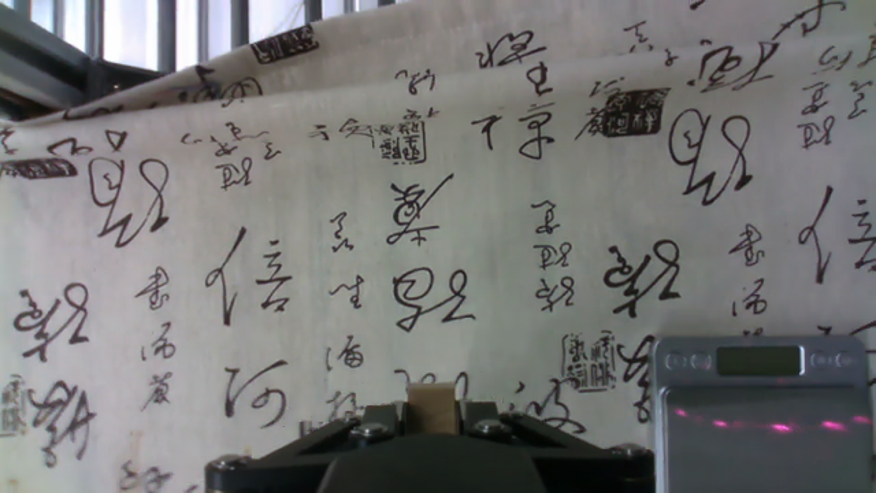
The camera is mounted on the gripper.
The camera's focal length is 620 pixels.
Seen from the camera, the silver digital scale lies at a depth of 30.0 centimetres.
